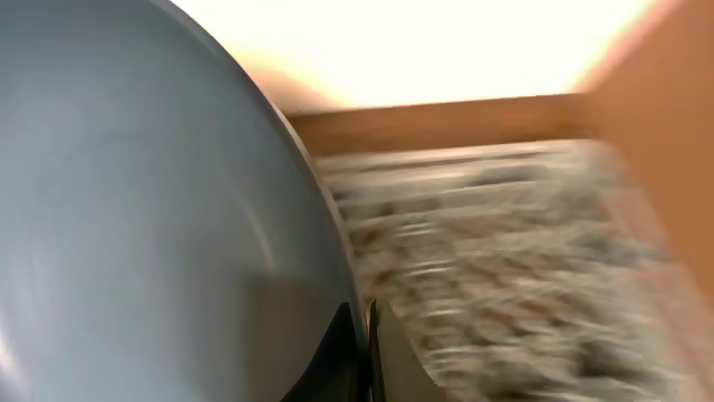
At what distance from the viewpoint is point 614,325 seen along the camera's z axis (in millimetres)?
436

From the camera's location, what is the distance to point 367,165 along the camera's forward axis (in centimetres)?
49.9

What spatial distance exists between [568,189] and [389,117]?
278mm

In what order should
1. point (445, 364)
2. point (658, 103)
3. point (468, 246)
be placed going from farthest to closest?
point (658, 103)
point (468, 246)
point (445, 364)

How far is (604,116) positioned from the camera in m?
0.576

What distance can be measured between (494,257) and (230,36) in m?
0.407

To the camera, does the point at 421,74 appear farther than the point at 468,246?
Yes

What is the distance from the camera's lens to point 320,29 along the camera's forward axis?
1.324ft

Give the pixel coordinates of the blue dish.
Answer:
(144, 201)

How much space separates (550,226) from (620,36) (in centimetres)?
30.8

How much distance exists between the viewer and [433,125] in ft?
1.805

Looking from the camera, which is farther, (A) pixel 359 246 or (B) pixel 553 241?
(B) pixel 553 241

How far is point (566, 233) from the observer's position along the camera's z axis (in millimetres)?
489

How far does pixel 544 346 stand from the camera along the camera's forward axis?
1.364 ft

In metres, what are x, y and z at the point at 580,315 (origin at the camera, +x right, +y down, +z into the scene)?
(0.278, 0.142, 0.439)

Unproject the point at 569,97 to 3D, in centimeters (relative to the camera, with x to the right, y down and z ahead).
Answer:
(37.6, -17.7, 62.6)

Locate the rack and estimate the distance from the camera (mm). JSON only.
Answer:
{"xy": [502, 257], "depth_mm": 465}

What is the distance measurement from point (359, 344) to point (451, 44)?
476mm

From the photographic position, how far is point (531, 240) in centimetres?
48.1
